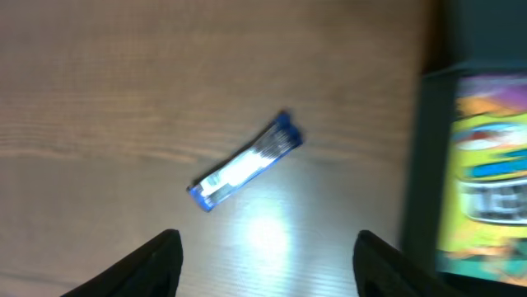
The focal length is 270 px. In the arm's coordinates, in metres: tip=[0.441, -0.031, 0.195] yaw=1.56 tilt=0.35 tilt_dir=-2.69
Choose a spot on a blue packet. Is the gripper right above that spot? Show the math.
Blue packet: pixel (278, 139)
Going straight down, the gripper lands at: (294, 154)
Gap right in the picture ≈ -0.014 m
Gap up in the picture ≈ 0.018 m
Picture right, in the arm's axes = (cos(yaw), sin(yaw)) = (cos(1.56), sin(1.56)) = (0.011, 1.000)
Picture up, in the arm's axes = (-sin(yaw), cos(yaw)) = (-1.000, 0.011)
Move = gap right × picture right + gap up × picture up = -0.014 × (0.011, 1.000) + 0.018 × (-1.000, 0.011) = (-0.018, -0.014) m
Target = tip + move = (0.441, -0.031) + (-0.018, -0.014) = (0.423, -0.045) m
Length of the move = √((-0.018)² + (-0.014)²) = 0.023 m
Lined up (within 0.02 m)? 0.023 ≥ 0.02, so no
